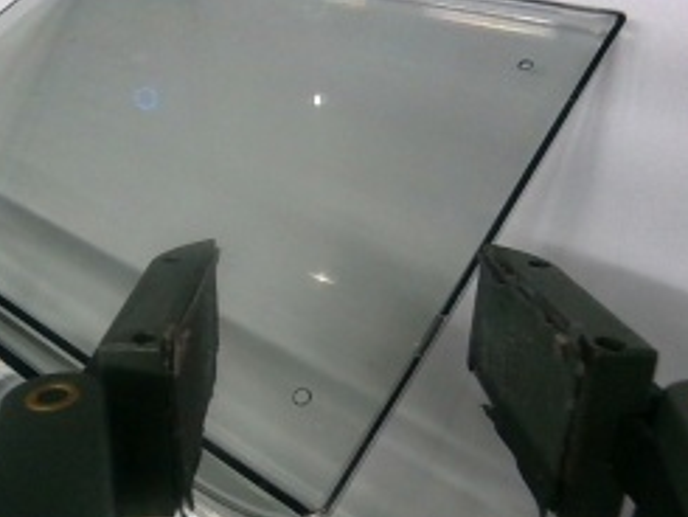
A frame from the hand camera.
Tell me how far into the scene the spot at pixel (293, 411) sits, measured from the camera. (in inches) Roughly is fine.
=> About 5 in
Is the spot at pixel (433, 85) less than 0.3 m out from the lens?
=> Yes
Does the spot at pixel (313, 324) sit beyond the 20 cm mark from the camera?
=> No
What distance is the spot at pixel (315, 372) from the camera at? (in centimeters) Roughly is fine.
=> About 13 cm
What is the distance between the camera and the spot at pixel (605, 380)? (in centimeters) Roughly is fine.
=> About 7 cm
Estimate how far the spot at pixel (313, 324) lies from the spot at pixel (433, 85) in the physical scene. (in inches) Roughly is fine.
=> About 3 in
